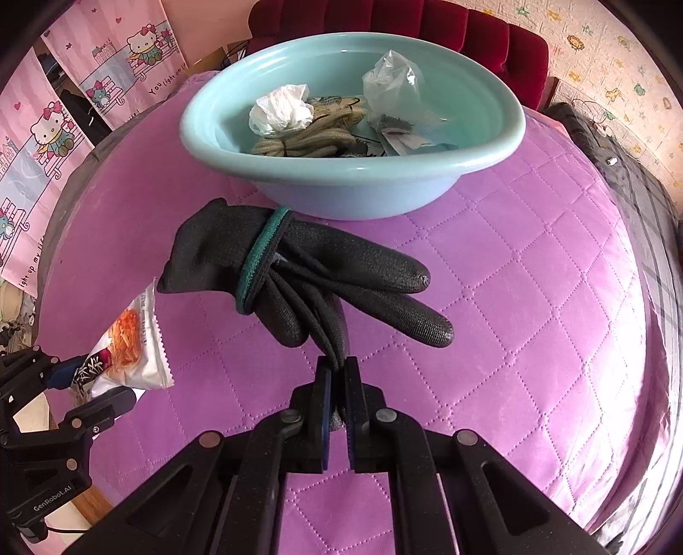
For the point at column 525, row 109 versus the point at column 468, row 345, closer to the camera is the point at column 468, row 345.
Seen from the camera, the point at column 532, row 222 lies at a depth of 188 millimetres.
The point at column 532, row 222 and the point at column 301, row 311 are 223 millimetres apart.
Out of the point at column 301, row 311 and the point at column 148, row 470, the one further from the camera is the point at column 148, row 470.
From the viewpoint of this photo, the point at column 377, row 86 is 167 millimetres away.
The point at column 508, row 387 lies at roughly 147 millimetres from the camera.
